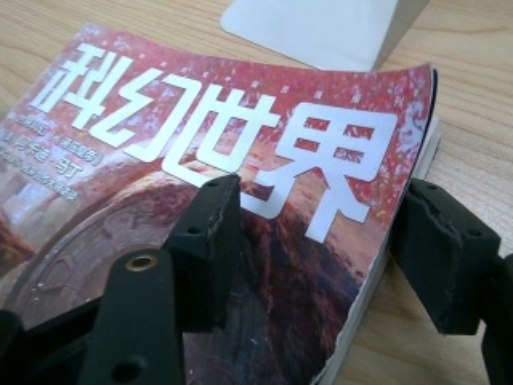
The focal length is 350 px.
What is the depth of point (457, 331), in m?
0.075
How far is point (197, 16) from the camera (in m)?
0.172
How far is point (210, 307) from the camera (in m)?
0.073
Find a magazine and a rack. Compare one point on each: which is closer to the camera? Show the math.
Magazine: at (191, 145), depth ≈ 13.1 cm
Rack: at (315, 28), depth ≈ 15.3 cm
Depths: 13.1 < 15.3
Answer: magazine
